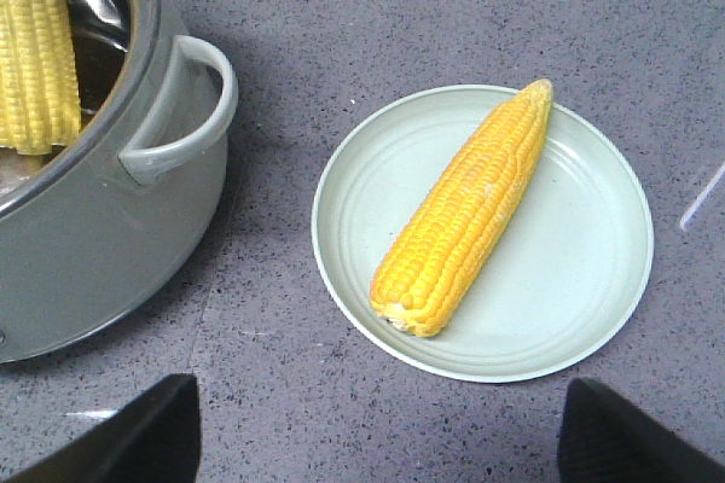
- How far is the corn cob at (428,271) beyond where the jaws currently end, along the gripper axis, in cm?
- Estimated 19 centimeters.
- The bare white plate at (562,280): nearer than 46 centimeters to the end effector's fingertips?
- Yes.
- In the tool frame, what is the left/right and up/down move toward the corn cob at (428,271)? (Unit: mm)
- In the gripper's frame, pointing the fingers straight at the corn cob at (428,271) calls for a shift of 23 millimeters to the right and 40 millimeters down.
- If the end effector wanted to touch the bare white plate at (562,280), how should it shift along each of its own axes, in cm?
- Go 10 centimeters to the right, 6 centimeters down and 22 centimeters forward.
